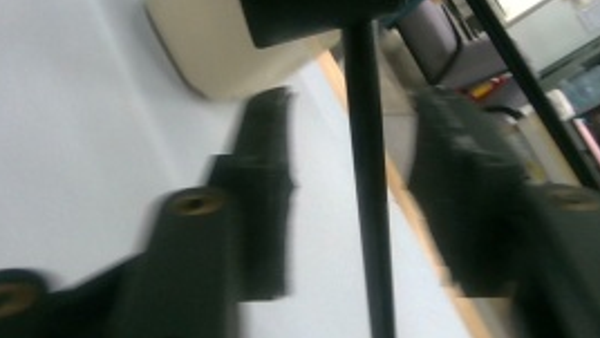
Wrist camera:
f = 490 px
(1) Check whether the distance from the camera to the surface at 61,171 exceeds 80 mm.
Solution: yes
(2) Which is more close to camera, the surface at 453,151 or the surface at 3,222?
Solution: the surface at 453,151
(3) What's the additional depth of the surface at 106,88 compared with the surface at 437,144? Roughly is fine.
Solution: approximately 136 mm
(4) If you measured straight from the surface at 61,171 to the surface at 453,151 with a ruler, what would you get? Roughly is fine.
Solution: approximately 159 mm
